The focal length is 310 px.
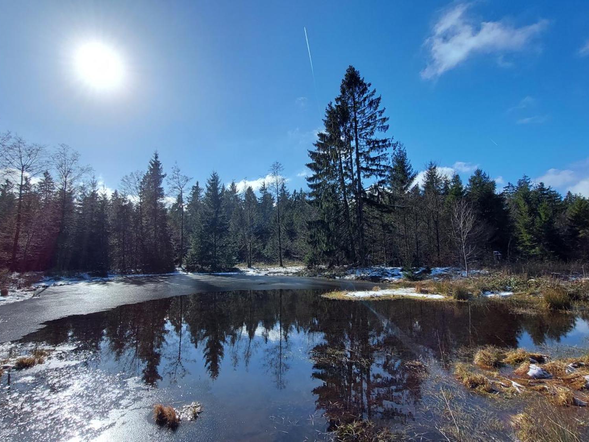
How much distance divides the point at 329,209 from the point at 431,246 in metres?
11.0

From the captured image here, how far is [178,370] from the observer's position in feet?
20.5

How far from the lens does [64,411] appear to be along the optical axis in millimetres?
4369

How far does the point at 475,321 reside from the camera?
1054 cm

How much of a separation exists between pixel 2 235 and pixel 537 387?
23.1 meters

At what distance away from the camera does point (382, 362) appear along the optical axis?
21.9 feet

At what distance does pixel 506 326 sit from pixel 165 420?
972 cm

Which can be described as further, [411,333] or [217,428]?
[411,333]

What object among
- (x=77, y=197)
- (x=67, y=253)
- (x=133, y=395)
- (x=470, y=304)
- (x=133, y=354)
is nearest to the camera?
(x=133, y=395)

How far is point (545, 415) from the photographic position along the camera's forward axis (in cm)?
439

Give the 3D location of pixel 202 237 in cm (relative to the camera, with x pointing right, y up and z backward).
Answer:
(-1040, -190, -3393)

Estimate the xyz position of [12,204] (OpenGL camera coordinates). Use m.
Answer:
(-24.32, 1.38, -24.62)

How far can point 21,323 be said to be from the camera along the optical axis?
9174mm

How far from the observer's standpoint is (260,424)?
4.35m

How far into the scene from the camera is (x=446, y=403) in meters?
4.61

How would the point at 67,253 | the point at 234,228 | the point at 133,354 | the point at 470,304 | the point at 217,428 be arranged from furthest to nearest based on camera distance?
1. the point at 234,228
2. the point at 67,253
3. the point at 470,304
4. the point at 133,354
5. the point at 217,428

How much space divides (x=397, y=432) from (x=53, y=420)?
15.6 ft

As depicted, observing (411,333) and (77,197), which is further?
(77,197)

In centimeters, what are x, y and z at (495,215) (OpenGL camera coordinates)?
(2097, 53, -3487)

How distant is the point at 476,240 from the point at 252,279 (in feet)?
66.6

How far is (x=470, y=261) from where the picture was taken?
1034 inches

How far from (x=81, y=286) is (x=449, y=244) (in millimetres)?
31562
